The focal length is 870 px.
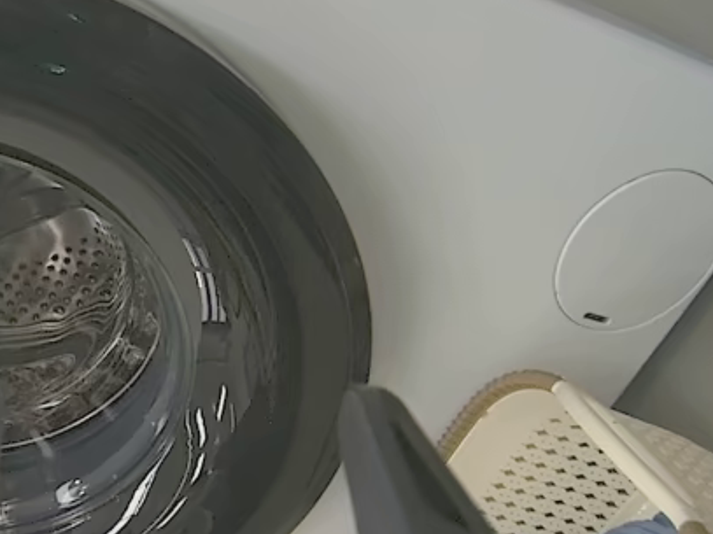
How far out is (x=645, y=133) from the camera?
1.745 ft

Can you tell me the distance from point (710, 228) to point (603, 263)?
0.067 metres

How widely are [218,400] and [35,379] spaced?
0.467 ft

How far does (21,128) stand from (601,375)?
0.418 m

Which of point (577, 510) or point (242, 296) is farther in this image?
point (577, 510)

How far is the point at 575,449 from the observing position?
1.975 ft

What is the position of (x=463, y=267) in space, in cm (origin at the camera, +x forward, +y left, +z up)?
(54.2, -5.9, 0.0)

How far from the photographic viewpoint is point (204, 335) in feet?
1.622

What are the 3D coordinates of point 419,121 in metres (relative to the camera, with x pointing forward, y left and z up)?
(0.481, -0.031, 0.077)

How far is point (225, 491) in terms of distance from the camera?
537 millimetres

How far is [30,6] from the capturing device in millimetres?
331

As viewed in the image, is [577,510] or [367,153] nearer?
[367,153]

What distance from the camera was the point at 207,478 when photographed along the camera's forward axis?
533 millimetres

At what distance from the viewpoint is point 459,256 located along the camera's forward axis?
1.760ft

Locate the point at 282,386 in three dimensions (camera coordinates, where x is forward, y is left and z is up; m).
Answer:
(0.498, 0.043, -0.067)

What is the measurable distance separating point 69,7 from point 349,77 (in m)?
0.160

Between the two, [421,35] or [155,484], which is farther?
[155,484]

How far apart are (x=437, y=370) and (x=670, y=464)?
142 millimetres

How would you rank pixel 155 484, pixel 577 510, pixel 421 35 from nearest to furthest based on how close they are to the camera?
pixel 421 35, pixel 155 484, pixel 577 510

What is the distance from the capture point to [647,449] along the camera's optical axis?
0.459 metres

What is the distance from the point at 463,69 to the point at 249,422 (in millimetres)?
229

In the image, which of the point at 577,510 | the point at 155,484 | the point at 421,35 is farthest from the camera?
the point at 577,510

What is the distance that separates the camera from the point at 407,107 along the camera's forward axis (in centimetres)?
47.4
